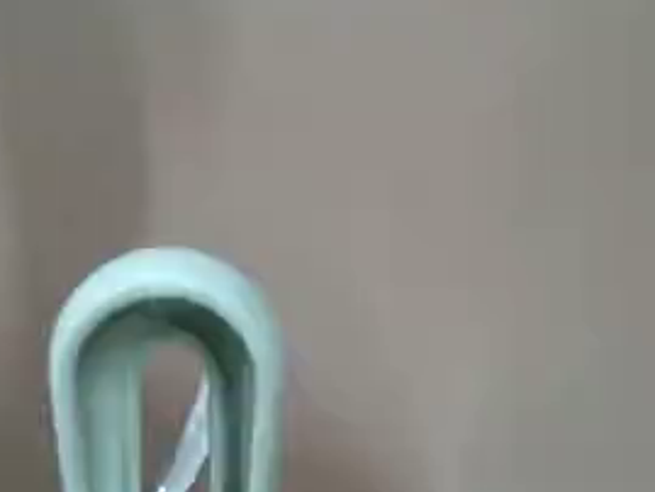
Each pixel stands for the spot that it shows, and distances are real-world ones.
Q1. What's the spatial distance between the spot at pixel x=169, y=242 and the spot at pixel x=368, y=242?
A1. Taking depth into account, the spot at pixel x=169, y=242 and the spot at pixel x=368, y=242 are 6 centimeters apart.

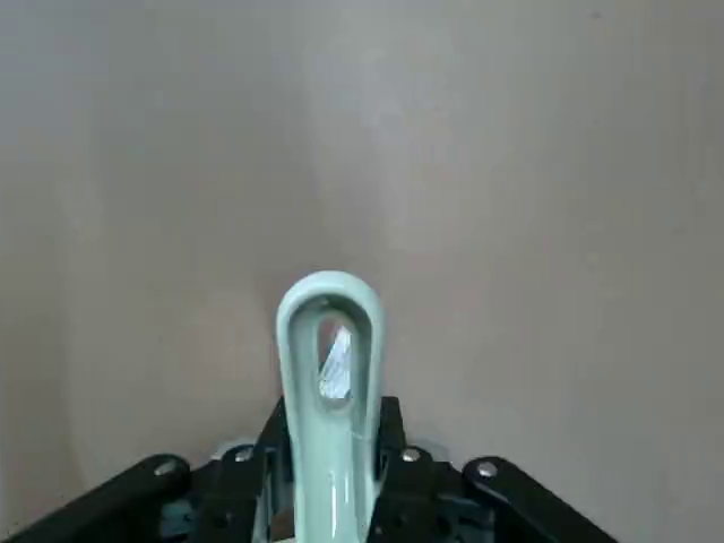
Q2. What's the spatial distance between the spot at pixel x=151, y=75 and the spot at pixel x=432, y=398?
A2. Taking depth into account, the spot at pixel x=151, y=75 and the spot at pixel x=432, y=398 are 22 centimeters apart.

